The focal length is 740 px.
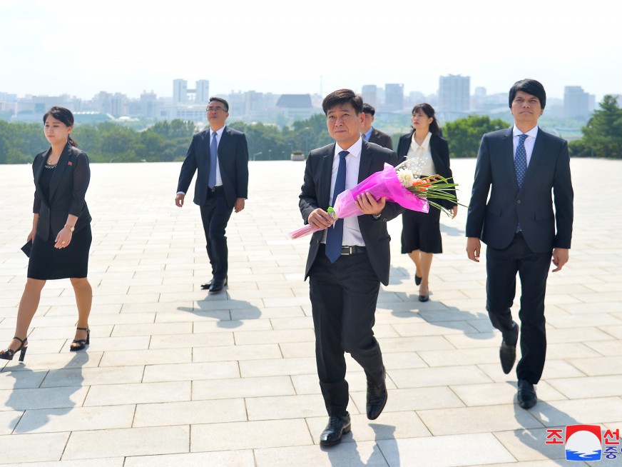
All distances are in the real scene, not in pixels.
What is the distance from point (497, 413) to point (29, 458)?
2.43m

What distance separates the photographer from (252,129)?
245 ft

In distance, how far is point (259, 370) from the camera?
483 centimetres

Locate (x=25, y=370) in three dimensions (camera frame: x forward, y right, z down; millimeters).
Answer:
(4850, -1872, 900)

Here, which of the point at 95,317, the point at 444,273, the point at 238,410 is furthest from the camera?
the point at 444,273

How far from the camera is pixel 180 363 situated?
5003 millimetres

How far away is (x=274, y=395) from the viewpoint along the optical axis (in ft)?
14.3

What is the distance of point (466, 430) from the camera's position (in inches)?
150

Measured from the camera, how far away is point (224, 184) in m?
7.08

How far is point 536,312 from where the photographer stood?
165 inches

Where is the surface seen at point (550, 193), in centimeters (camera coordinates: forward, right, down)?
(419, 137, -23)

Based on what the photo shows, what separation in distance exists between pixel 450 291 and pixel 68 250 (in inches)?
145

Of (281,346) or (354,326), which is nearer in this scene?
(354,326)

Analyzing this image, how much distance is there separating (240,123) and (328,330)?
7220 centimetres

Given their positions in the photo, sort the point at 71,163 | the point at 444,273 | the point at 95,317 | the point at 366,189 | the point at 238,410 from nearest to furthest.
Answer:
the point at 366,189 < the point at 238,410 < the point at 71,163 < the point at 95,317 < the point at 444,273

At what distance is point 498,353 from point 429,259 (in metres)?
1.68

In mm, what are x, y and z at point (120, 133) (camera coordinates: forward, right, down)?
(72549, -18673, -9848)

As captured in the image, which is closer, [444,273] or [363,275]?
[363,275]

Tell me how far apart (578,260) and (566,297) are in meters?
2.01

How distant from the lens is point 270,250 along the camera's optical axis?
9.52m

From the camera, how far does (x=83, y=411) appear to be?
412cm

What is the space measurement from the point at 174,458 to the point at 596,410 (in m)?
2.32
